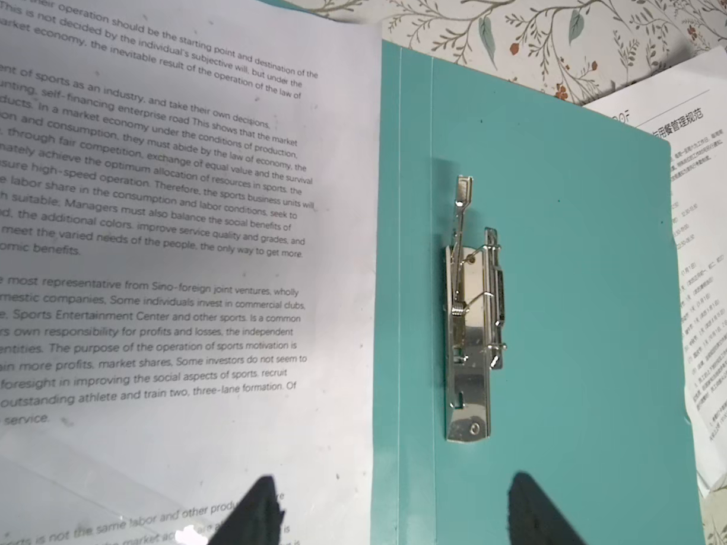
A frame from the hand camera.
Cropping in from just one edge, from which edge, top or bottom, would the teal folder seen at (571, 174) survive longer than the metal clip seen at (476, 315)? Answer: Bottom
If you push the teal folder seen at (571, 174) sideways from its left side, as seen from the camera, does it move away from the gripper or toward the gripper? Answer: Away from the gripper
